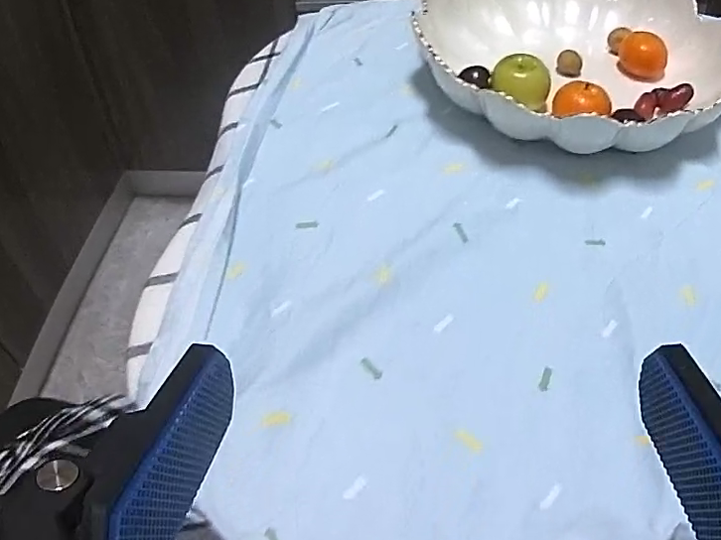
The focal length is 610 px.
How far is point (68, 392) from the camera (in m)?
0.79
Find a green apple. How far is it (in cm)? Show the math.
Pixel: (522, 76)
Edges: (496, 62), (549, 91)
Size in the image = √((549 - 496)² + (91 - 62)²) = 60 px
Physical size ≈ 4.7 cm
Distance = focal length × physical size / size in the image = 610 × 4.7 / 60 = 47.8 cm
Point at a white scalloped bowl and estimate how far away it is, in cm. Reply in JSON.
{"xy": [522, 5], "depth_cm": 58.7}
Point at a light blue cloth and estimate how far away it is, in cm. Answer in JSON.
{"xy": [434, 305], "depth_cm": 35.6}
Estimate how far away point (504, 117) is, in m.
0.42
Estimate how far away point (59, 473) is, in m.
0.07
